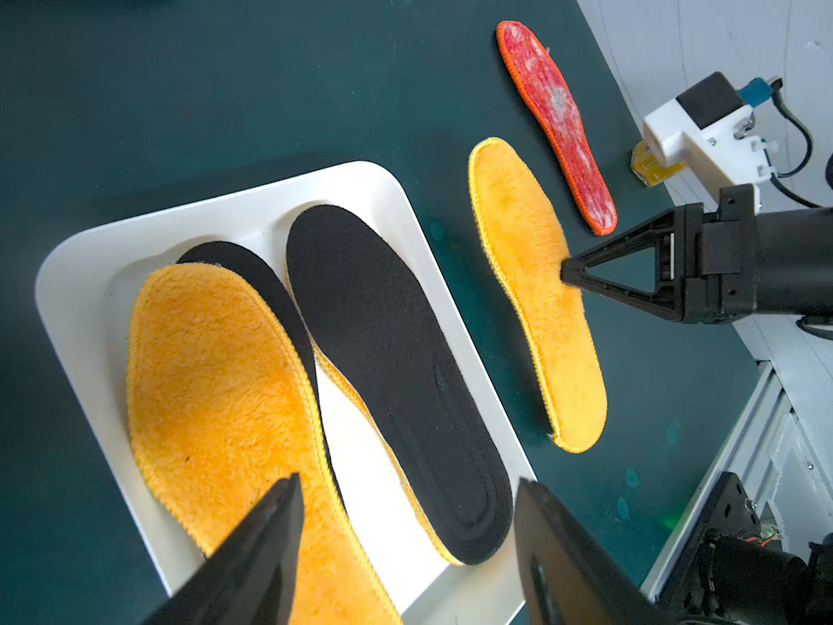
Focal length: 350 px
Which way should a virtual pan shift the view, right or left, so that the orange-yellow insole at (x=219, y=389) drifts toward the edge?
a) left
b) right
b)
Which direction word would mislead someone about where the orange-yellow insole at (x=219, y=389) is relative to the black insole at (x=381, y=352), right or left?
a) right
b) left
a)
